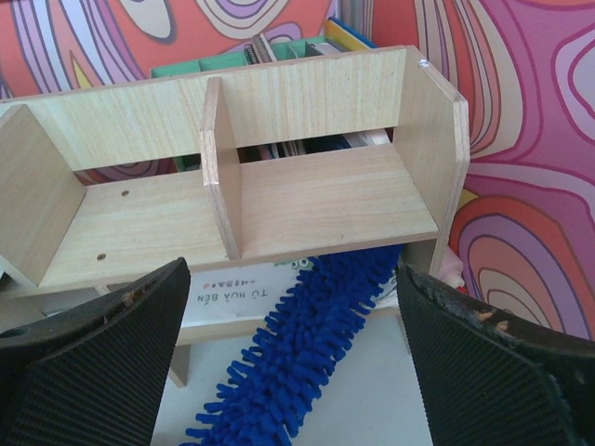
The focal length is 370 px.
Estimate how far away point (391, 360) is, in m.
0.506
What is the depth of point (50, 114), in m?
0.356
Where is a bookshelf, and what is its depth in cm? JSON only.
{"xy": [226, 214], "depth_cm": 29.2}
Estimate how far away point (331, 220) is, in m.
0.352
